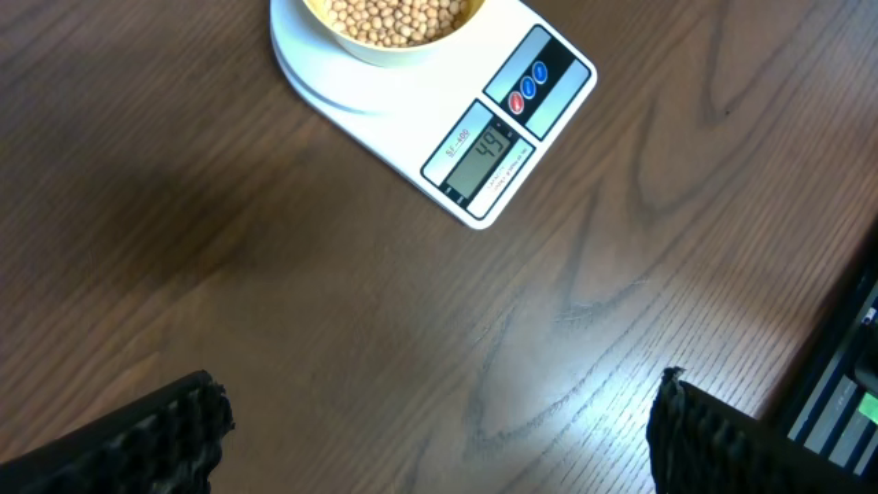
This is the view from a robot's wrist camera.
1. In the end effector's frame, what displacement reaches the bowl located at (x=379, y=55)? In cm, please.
The arm brings its fingertips to the bowl by translating the gripper 4 centimetres to the left, 6 centimetres up and 21 centimetres forward.
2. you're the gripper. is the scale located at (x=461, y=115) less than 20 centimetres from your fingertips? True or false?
False
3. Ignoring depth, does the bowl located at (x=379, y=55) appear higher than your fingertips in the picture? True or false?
True.
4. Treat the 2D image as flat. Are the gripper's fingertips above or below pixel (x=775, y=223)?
The gripper's fingertips appear below pixel (x=775, y=223) in the 2D image.
